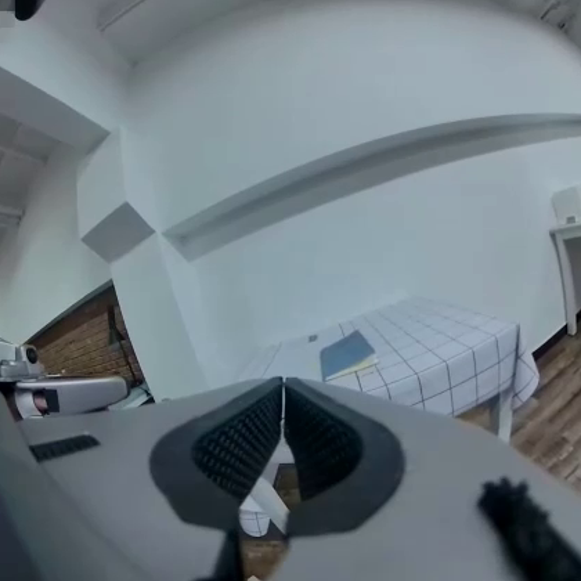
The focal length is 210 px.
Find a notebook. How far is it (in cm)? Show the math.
Position in the image: (347, 354)
Opposite edges: (321, 362), (369, 343)
Span in pixels = sqrt((369 - 321)^2 + (362 - 343)^2) = 52 px
Real span ≈ 15.0 cm
Distance from the camera = focal length * real span / span in pixels = 210 * 15.0 / 52 = 60.6 cm
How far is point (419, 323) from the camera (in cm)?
60.5
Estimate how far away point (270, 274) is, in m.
1.013
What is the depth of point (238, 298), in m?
1.039
